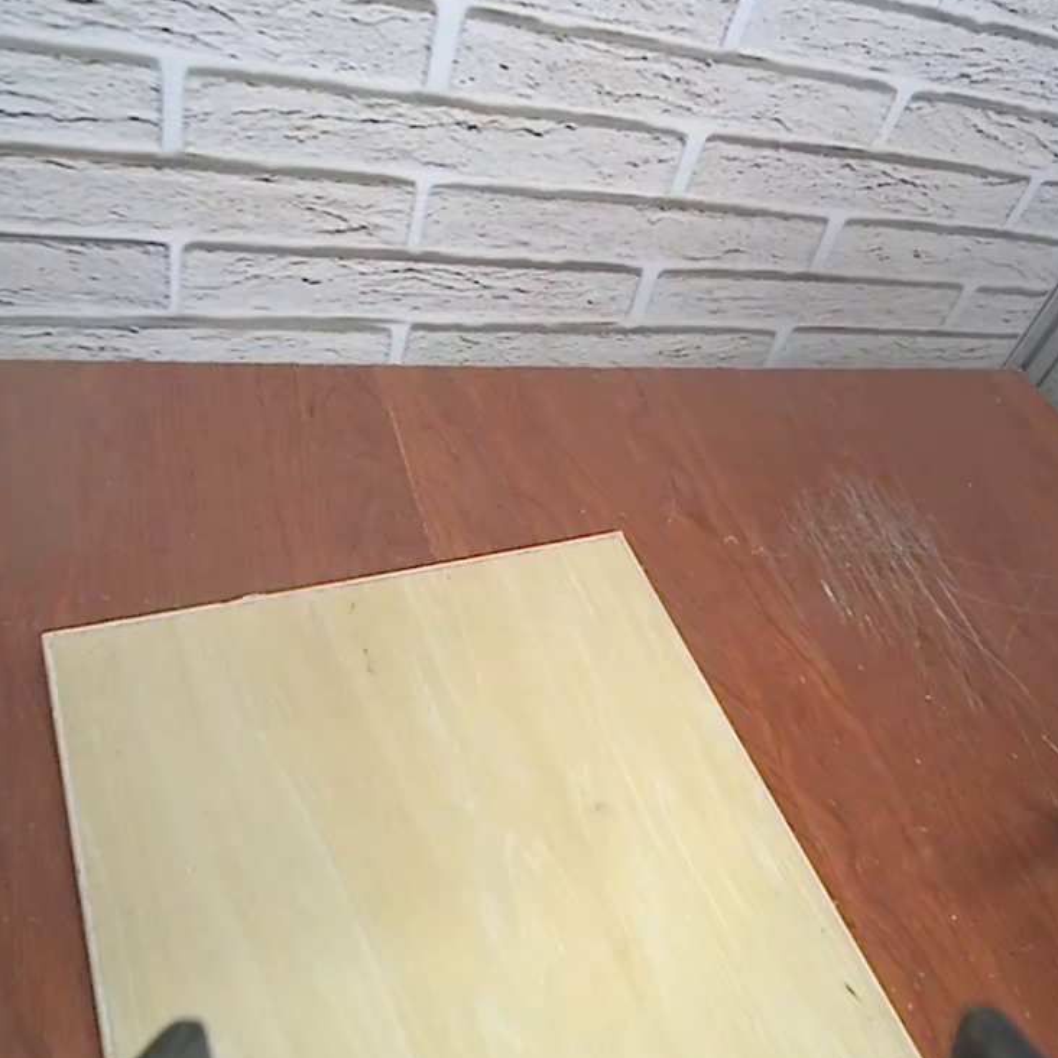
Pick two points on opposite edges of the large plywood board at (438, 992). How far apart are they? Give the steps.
Physical size ≈ 30.1 cm
Opposite edges: (106, 1051), (840, 921)
Size in the image = √((840 - 106)² + (1051 - 921)²) = 745 px
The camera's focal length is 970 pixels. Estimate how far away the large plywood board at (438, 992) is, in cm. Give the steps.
Distance = focal length × physical size / size in the image = 970 × 30.1 / 745 = 39.2 cm
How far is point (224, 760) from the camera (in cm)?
41.5
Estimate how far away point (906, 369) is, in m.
0.811
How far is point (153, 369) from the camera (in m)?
0.561
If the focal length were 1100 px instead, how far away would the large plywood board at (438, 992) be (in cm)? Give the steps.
Distance = focal length × physical size / size in the image = 1100 × 30.1 / 745 = 44.4 cm
